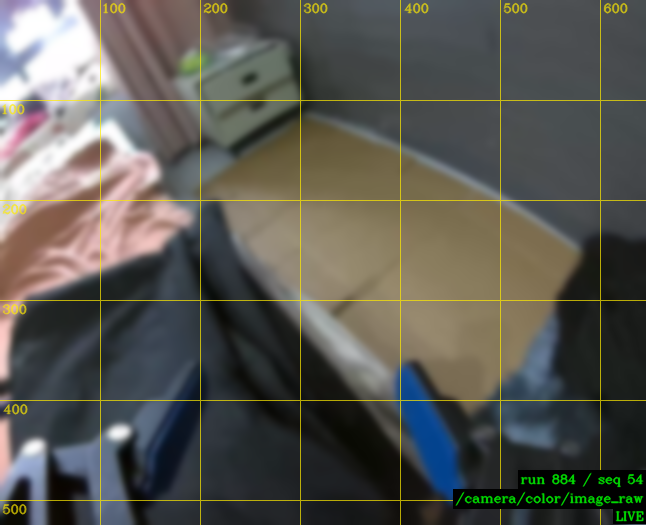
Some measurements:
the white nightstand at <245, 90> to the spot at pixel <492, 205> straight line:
40.0 inches
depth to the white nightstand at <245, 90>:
46.0 inches
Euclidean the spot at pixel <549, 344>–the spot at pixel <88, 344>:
30.8 inches
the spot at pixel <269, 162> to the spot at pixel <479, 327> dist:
39.0 inches
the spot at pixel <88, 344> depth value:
8.9 inches
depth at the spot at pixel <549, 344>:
22.2 inches
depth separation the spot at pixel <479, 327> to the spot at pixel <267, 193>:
18.8 inches
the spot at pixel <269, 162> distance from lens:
49.8 inches
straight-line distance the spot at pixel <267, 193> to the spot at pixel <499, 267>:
31.5 inches
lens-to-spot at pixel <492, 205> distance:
34.0 inches
